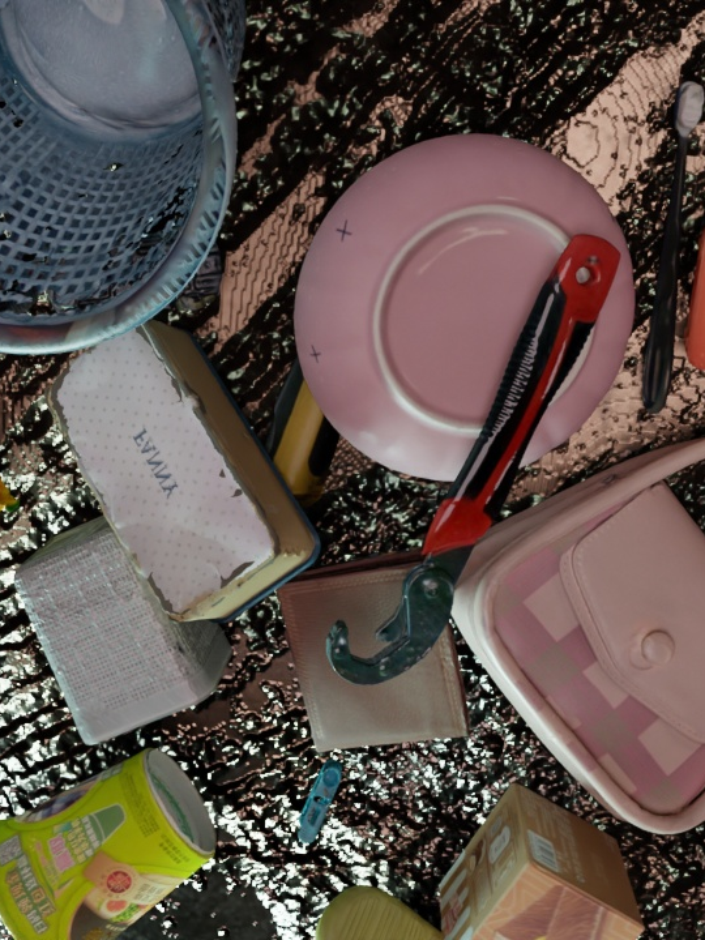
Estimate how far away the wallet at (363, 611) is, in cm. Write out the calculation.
Edge pixels: (359, 560), (398, 744)
Actual span ≈ 11.6 cm
Span in pixels = √((398 − 359)² + (744 − 560)²) = 188 px
Focal length ≈ 1200 px
Distance from the camera = focal length × actual span ÷ span in pixels = 1200 × 11.6 ÷ 188 = 74.0 cm
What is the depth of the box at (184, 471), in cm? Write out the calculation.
Edge pixels: (96, 345), (258, 602)
Actual span ≈ 17.2 cm
Span in pixels = √((258 − 96)² + (602 − 345)²) = 304 px
Distance from the camera = focal length × actual span ÷ span in pixels = 1200 × 17.2 ÷ 304 = 67.9 cm
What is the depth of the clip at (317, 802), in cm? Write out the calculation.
Edge pixels: (336, 760), (301, 844)
Actual span ≈ 6.0 cm
Span in pixels = √((336 − 301)² + (844 − 760)²) = 91 px
Distance from the camera = focal length × actual span ÷ span in pixels = 1200 × 6.0 ÷ 91 = 79.1 cm
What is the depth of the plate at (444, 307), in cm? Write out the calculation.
Edge pixels: (452, 134), (450, 482)
Actual span ≈ 18.9 cm
Span in pixels = √((452 − 450)² + (482 − 134)²) = 348 px
Distance from the camera = focal length × actual span ÷ span in pixels = 1200 × 18.9 ÷ 348 = 65.2 cm
